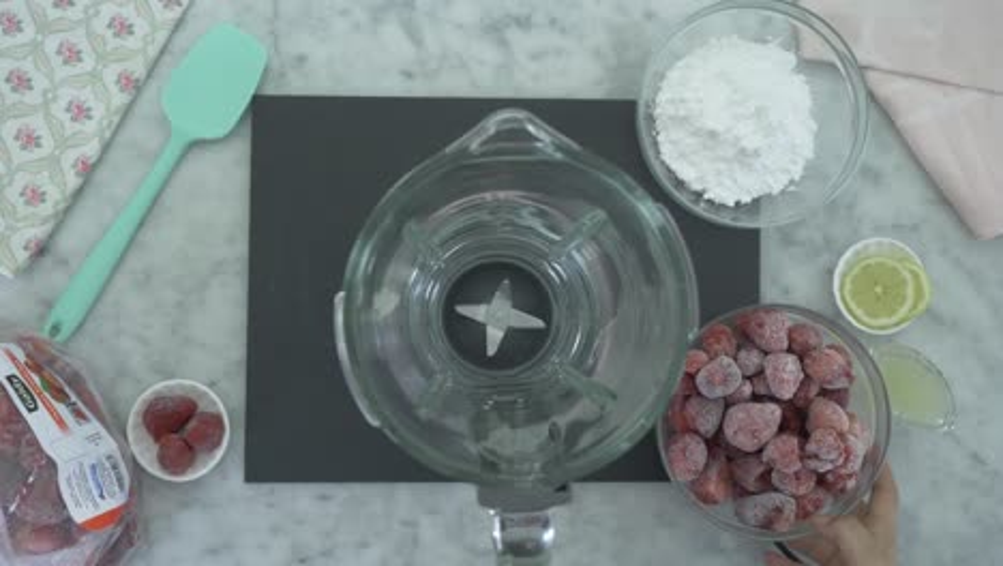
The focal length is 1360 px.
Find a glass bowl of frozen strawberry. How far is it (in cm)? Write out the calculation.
Pixel: (776, 421)
Endpoints: (719, 524), (832, 320)
Apparent size = sqrt((832 - 719)**2 + (524 - 320)**2) = 233 px
True size ~ 17.0 cm
Depth = focal length * true size / apparent size = 1360 * 17.0 / 233 = 99.2 cm
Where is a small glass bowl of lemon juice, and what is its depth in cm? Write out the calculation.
Pixel: (916, 386)
Endpoints: (881, 346), (948, 429)
Apparent size = sqrt((948 - 881)**2 + (429 - 346)**2) = 107 px
True size ~ 8.4 cm
Depth = focal length * true size / apparent size = 1360 * 8.4 / 107 = 106.8 cm
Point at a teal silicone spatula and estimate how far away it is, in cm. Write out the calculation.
Pixel: (191, 121)
Endpoints: (54, 339), (245, 35)
Apparent size = sqrt((245 - 54)**2 + (339 - 35)**2) = 359 px
True size ~ 27.6 cm
Depth = focal length * true size / apparent size = 1360 * 27.6 / 359 = 104.6 cm
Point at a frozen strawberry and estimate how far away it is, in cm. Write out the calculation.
Pixel: (751, 425)
Endpoints: (725, 436), (781, 412)
Apparent size = sqrt((781 - 725)**2 + (436 - 412)**2) = 61 px
True size ~ 4.3 cm
Depth = focal length * true size / apparent size = 1360 * 4.3 / 61 = 95.9 cm
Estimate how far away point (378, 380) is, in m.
0.942
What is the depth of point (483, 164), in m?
0.949
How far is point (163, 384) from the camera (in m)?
1.032
